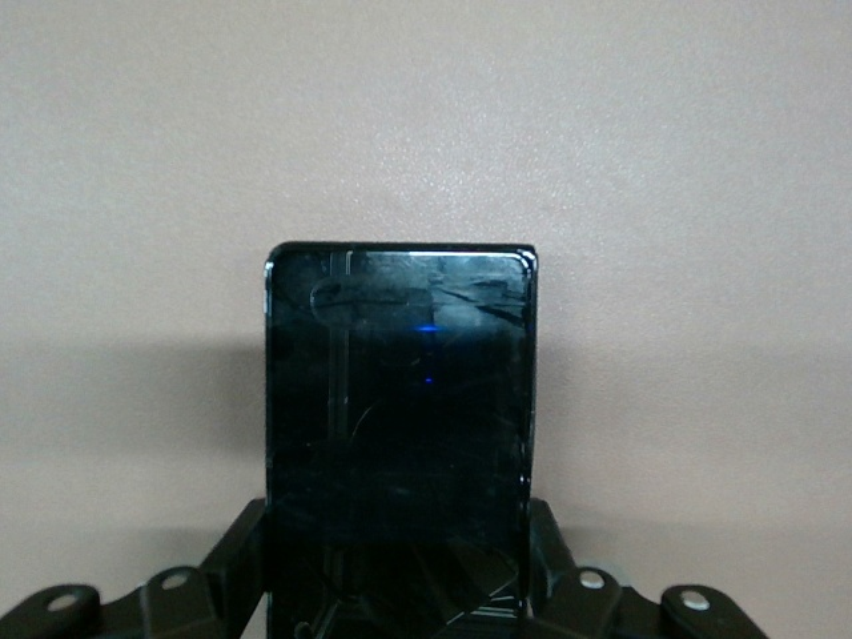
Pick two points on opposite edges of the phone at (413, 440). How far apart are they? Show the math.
Physical size ~ 6.7 cm
Edge pixels: (268, 440), (531, 440)
Size in the image = 531 - 268 = 263 px
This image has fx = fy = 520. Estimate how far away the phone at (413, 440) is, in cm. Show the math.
Distance from the camera = focal length * physical size / size in the image = 520 * 6.7 / 263 = 13.2 cm
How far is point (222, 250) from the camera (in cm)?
14.2
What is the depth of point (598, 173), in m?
0.141
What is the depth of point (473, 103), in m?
0.139
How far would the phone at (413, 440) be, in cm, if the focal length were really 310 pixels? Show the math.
Distance from the camera = focal length * physical size / size in the image = 310 * 6.7 / 263 = 7.9 cm
